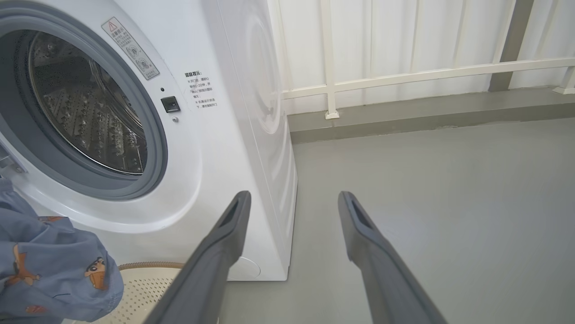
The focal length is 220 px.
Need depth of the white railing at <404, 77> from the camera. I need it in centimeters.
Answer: About 101.0 centimeters
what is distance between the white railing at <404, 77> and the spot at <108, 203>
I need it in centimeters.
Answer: About 116.3 centimeters
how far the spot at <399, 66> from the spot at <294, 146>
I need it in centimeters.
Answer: About 61.4 centimeters
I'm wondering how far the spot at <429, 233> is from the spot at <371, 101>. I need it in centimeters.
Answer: About 82.7 centimeters
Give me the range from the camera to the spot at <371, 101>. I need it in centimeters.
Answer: About 120.9 centimeters
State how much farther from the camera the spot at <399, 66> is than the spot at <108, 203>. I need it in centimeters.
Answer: About 58.3 centimeters
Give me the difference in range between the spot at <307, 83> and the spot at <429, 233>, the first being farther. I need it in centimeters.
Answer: About 53.7 centimeters
